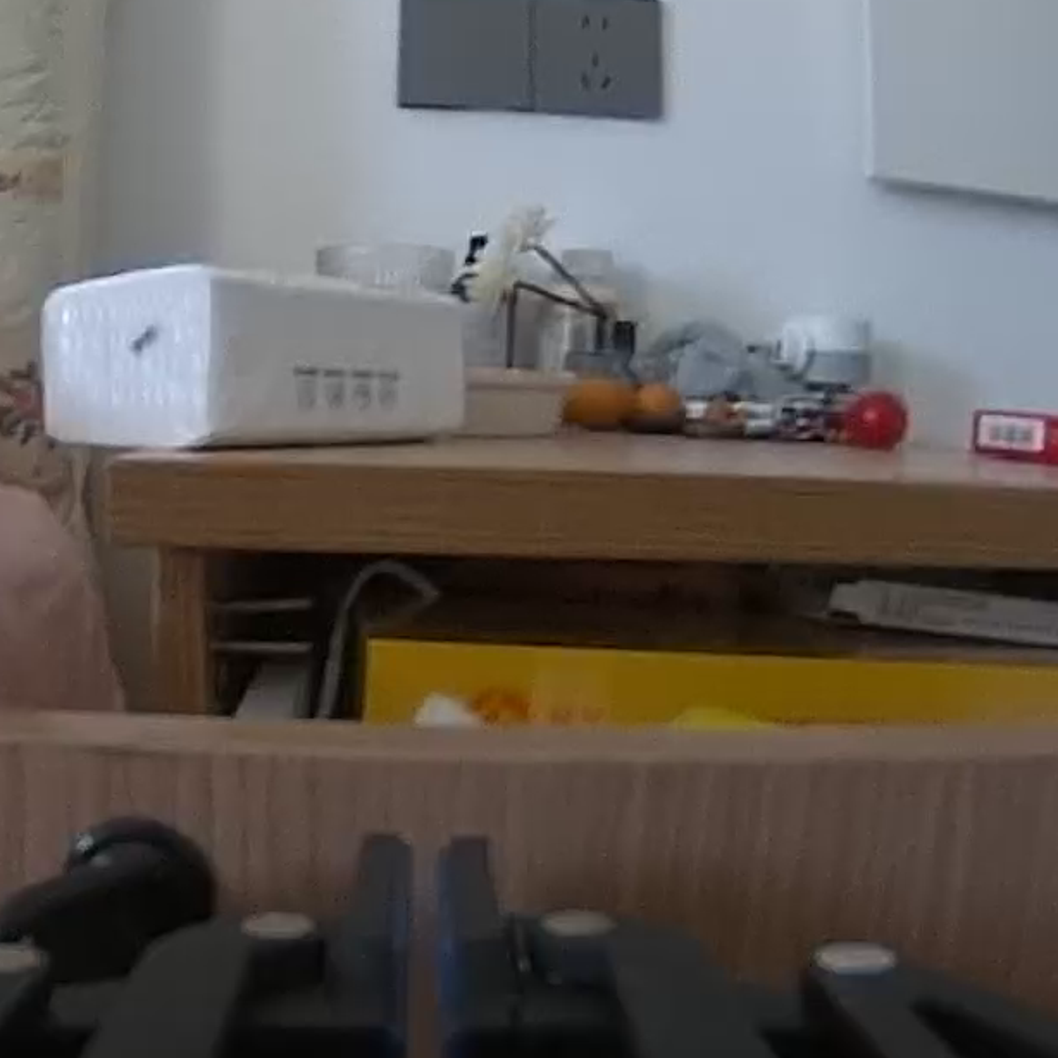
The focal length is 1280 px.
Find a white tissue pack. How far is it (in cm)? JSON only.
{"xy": [188, 352], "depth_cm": 38.8}
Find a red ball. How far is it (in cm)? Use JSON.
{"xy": [867, 407], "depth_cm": 59.1}
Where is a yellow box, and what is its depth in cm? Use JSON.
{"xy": [638, 686], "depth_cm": 39.2}
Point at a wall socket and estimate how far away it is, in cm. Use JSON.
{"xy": [495, 49], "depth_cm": 76.8}
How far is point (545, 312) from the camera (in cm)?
74.1
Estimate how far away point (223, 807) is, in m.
0.169
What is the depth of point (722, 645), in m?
0.408
